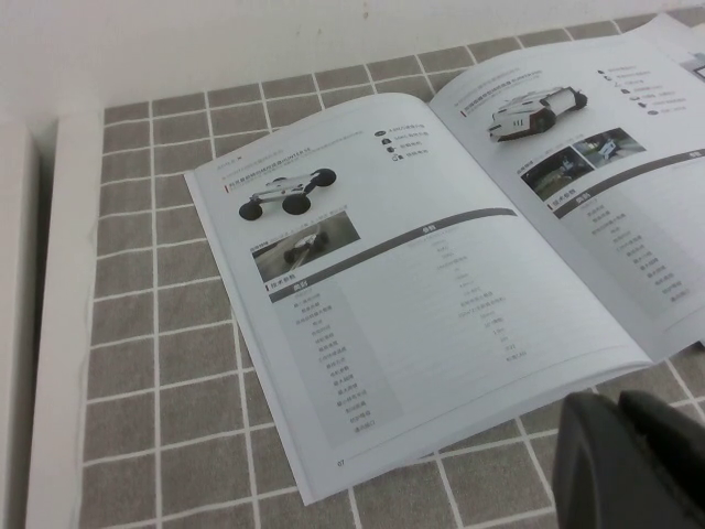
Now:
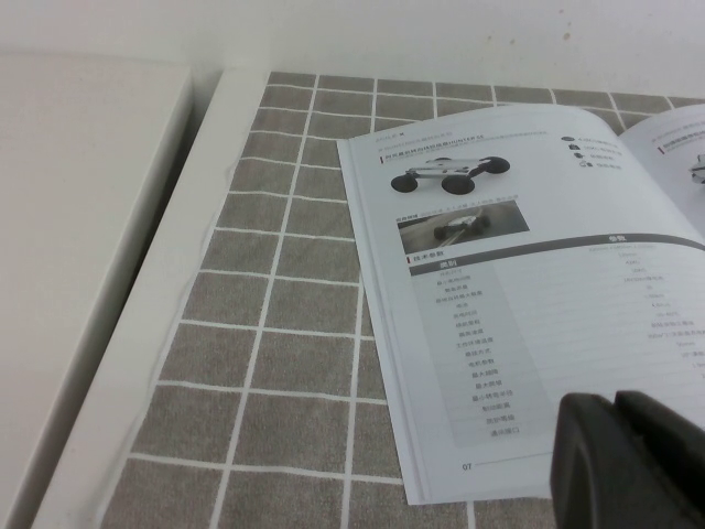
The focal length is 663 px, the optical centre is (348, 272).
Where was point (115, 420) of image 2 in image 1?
[58, 508]
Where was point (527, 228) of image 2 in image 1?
[358, 237]
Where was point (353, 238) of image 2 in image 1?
[218, 275]
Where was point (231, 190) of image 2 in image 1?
[99, 255]
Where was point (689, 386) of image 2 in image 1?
[491, 351]
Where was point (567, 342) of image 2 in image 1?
[401, 336]
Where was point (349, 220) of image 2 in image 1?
[212, 257]
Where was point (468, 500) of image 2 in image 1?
[349, 487]
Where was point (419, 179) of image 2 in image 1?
[262, 204]
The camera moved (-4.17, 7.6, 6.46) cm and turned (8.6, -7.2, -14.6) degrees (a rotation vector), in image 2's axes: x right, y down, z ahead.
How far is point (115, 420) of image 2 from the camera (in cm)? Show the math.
Same point in image 1: (58, 508)
Lens distortion: small
Corrected for the turn = (58, 508) rotated by (-8.6, 7.2, 14.6) degrees = (77, 537)
Shift in y = 537 - 420 = 117 px
Pixels from centre = 537 - 272 = 265 px
Depth = (focal length * move down - pixels from centre * move ahead) / shift = (663 * 7.6 - 265 * 6.46) / 117 = (5038.8 - 1711.9) / 117 = 3326.9 / 117 = 28.4 cm
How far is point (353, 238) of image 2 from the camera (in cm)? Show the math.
Same point in image 1: (218, 275)
Lens distortion: small
Corrected for the turn = (218, 275) rotated by (-8.6, 7.2, 14.6) degrees = (292, 351)
Shift in y = 351 - 238 = 113 px
Pixels from centre = 351 - 272 = 79 px
Depth = (focal length * move down - pixels from centre * move ahead) / shift = (663 * 7.6 - 79 * 6.46) / 113 = (5038.8 - 510.34) / 113 = 4528.46 / 113 = 40.1 cm
